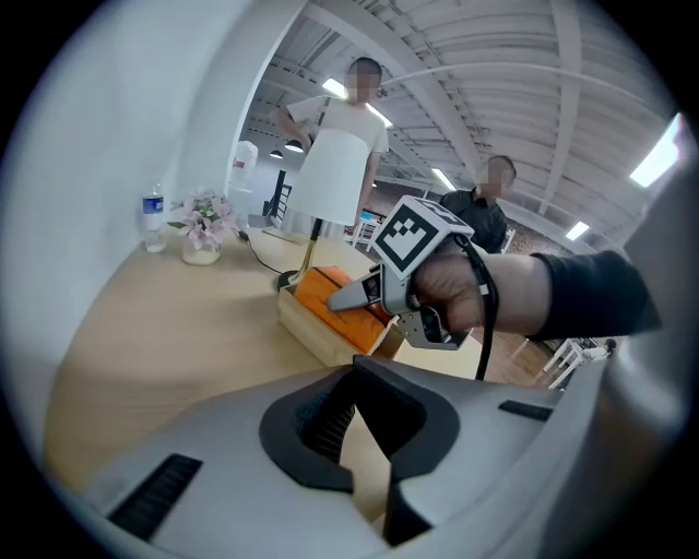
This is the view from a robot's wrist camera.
1. How far off is the pack at [314, 288] from whoever took this picture (cm)?
24.6 cm.
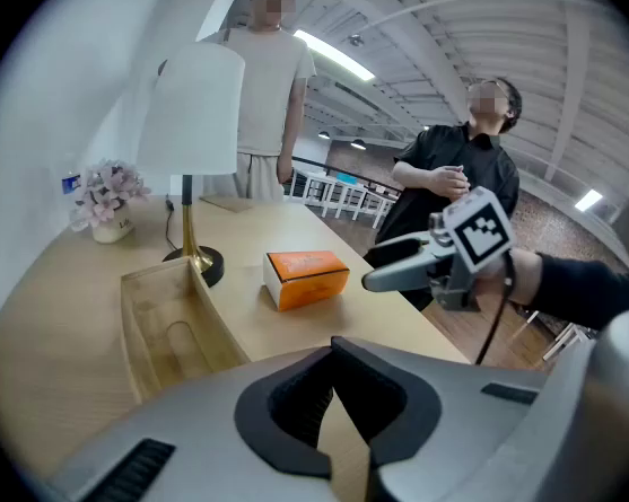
2. How far off is the point at [271, 299] from whoever took this picture (cm)?
31.4 cm.
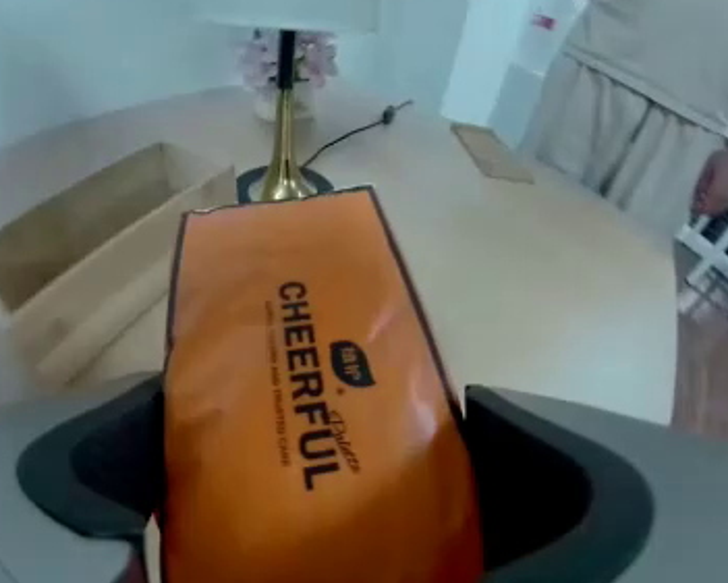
3. How far off is the point at [179, 1] from whoever took this picture (cm)?
40.0 cm.
